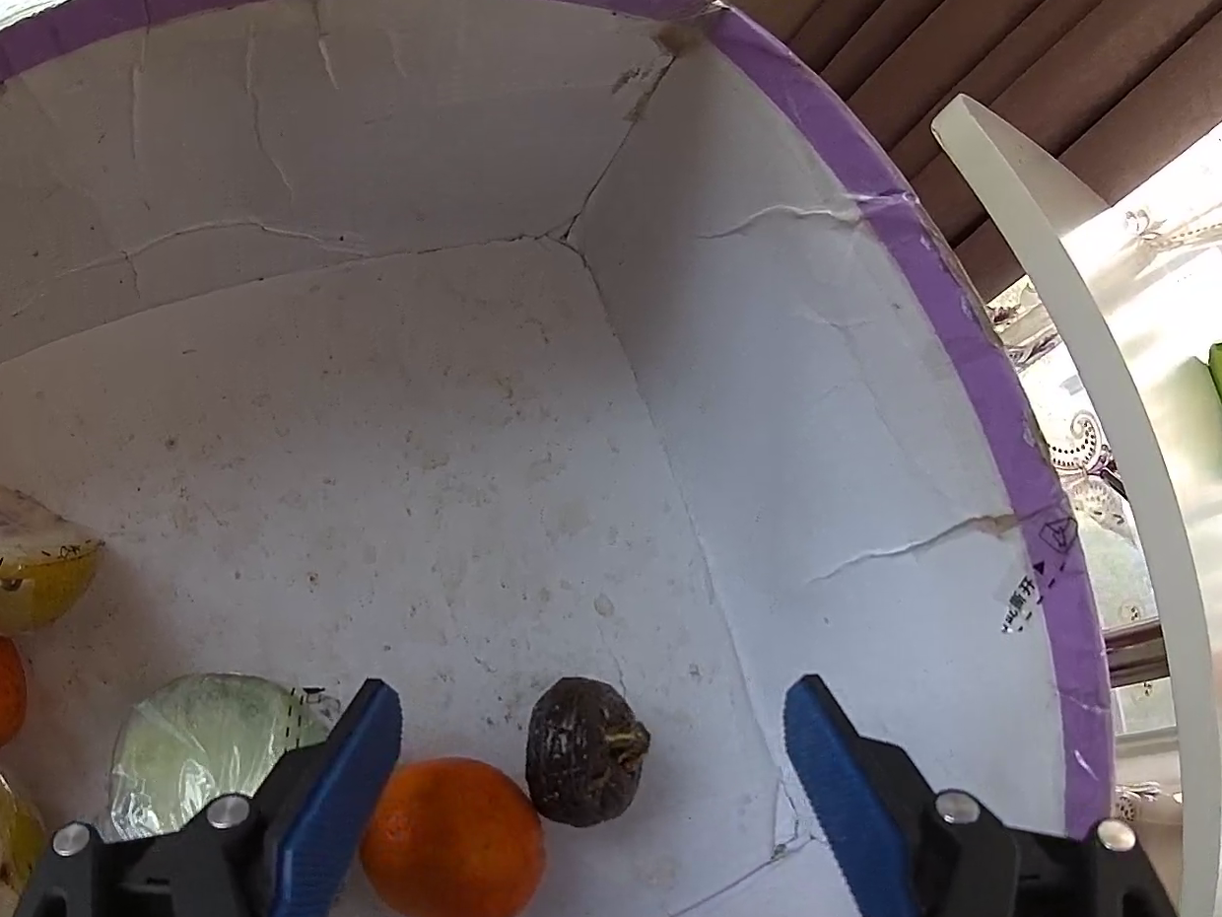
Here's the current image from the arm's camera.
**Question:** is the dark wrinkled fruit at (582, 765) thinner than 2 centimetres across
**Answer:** no

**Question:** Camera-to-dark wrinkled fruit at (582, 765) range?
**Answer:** It's roughly 14.0 centimetres from the lens.

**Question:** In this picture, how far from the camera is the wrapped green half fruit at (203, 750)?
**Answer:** Maybe 10.5 centimetres.

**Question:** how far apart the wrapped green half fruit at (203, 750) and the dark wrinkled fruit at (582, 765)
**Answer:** 8.9 centimetres or so.

